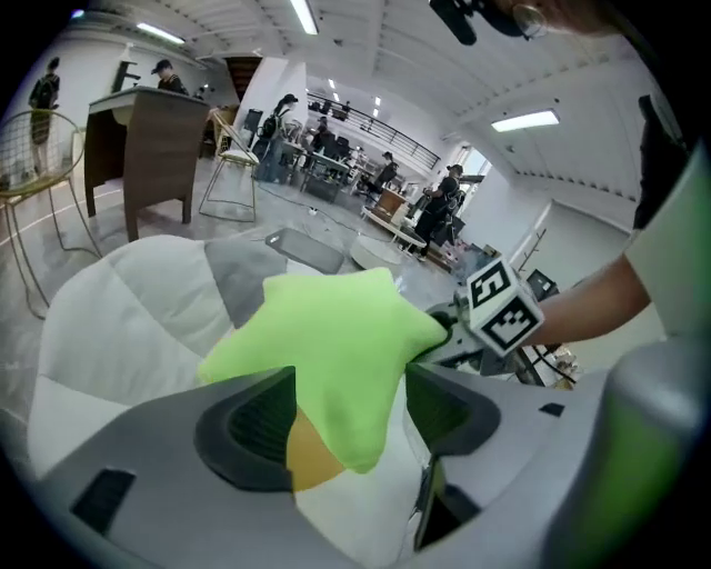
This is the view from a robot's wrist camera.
In this picture, how far from the camera is the point at (387, 178)? A rough figure will do. Say it as you would aloud.
Three hundred forty centimetres.
In this picture, how far from the camera is the point at (308, 220)? A rough figure will do. Say it as you would aloud.
One hundred seventy-two centimetres.
In this picture, how far from the camera is the point at (322, 221)? A rough figure will do. Say it as you would aloud.
One hundred ninety centimetres.
In this picture, how far from the camera is the point at (336, 187)? A rough figure will do. Say it as you would aloud.
Three hundred centimetres.
In this picture, how far from the camera is the point at (407, 269)? A rough figure will do. Say it as you would aloud.
One hundred ninety-five centimetres.
In this picture, how far from the camera is the point at (304, 253)? A rough figure will do. Say it as you would aloud.
Eighty-one centimetres.
Find the depth of the point at (239, 202). A rough figure will do. Say it as you would aloud.
One hundred thirty-four centimetres.
How far do you reckon the point at (336, 187) is from the point at (308, 220)? A rough figure will do. Say it as you would aloud.
One hundred seventy-eight centimetres.
